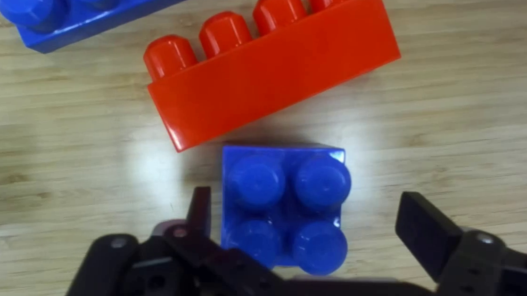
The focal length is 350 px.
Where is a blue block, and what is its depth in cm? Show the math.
Position in the image: (285, 183)
Endpoints: (222, 208), (340, 211)
Span in the image = sqrt((340 - 222)^2 + (211 - 208)^2) = 118 px
True span: about 5.9 cm
Depth = focal length * true span / span in the image = 350 * 5.9 / 118 = 17.5 cm
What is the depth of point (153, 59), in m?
0.174
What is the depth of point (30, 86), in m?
0.200
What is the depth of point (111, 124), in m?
0.206
